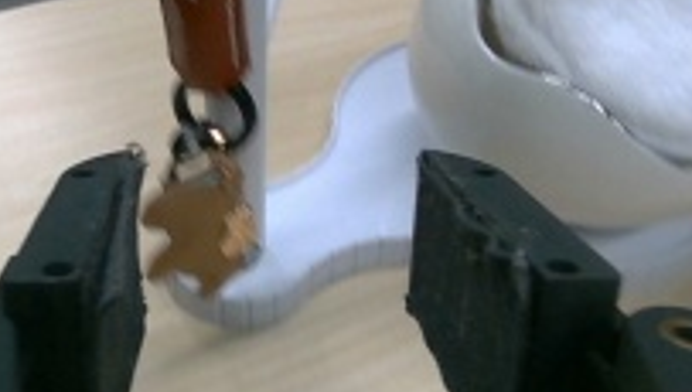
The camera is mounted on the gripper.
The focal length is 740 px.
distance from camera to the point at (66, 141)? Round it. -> 33cm
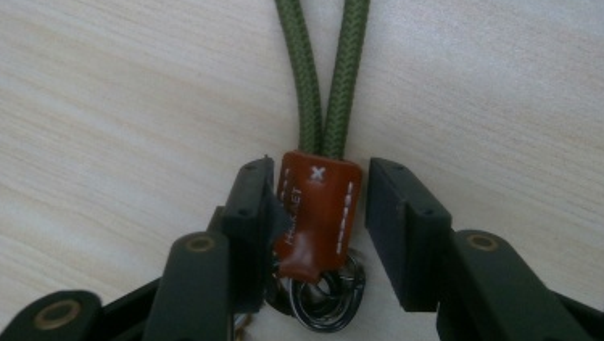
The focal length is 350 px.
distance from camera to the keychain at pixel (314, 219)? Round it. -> 11cm
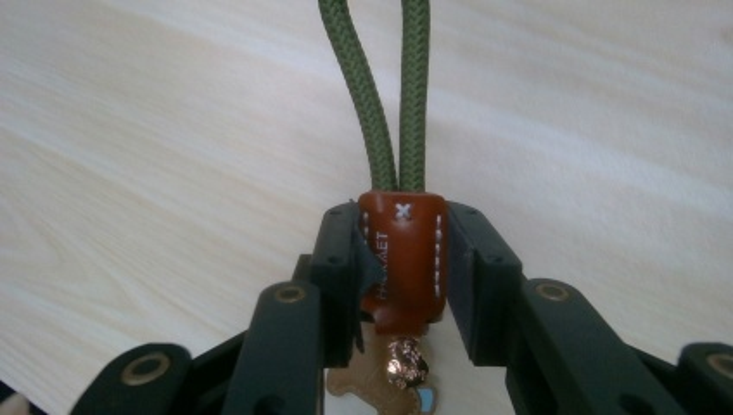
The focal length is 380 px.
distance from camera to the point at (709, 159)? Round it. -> 14cm
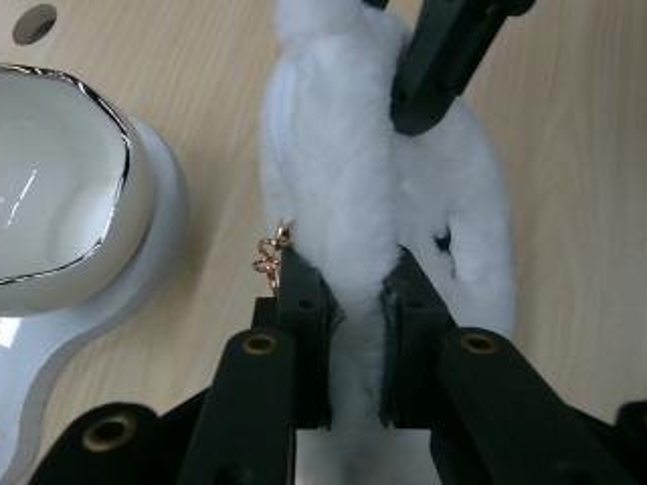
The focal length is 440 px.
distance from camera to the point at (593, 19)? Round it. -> 27cm
